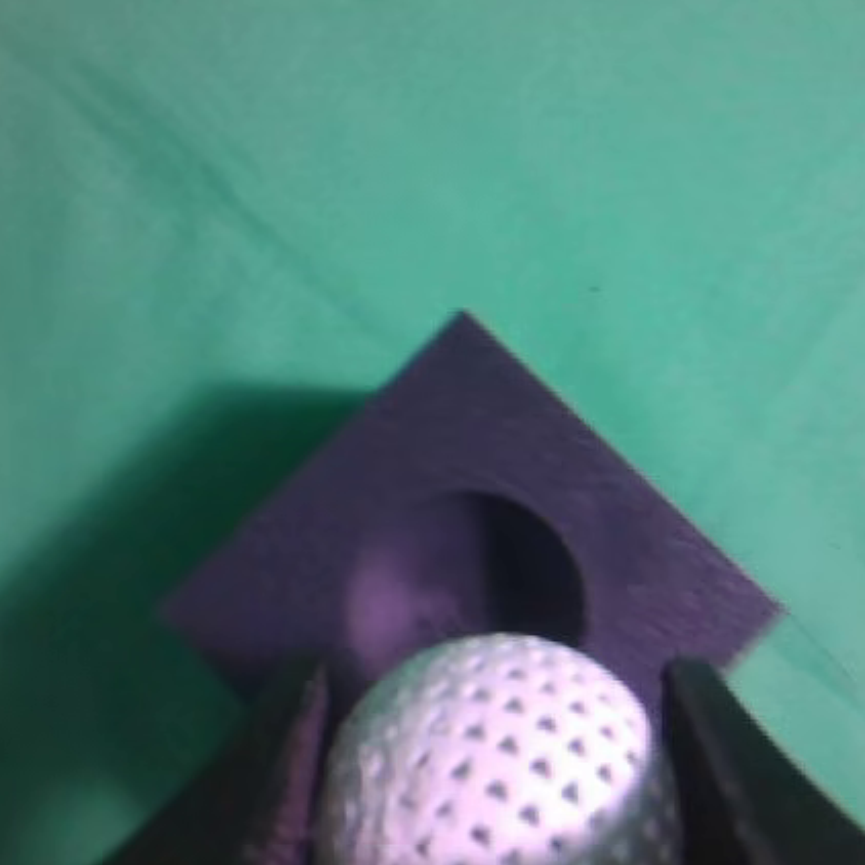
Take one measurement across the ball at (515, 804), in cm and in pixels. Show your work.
Real size ~ 3.4 cm
Opposite edges: (320, 804), (677, 804)
Apparent size = 677 - 320 = 357 px
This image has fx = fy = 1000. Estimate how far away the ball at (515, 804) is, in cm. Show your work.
Depth = focal length * real size / apparent size = 1000 * 3.4 / 357 = 9.5 cm
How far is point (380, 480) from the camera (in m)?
0.187
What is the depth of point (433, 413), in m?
0.189
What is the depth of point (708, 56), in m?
0.293
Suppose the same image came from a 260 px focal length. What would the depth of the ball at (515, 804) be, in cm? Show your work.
Depth = focal length * real size / apparent size = 260 * 3.4 / 357 = 2.5 cm
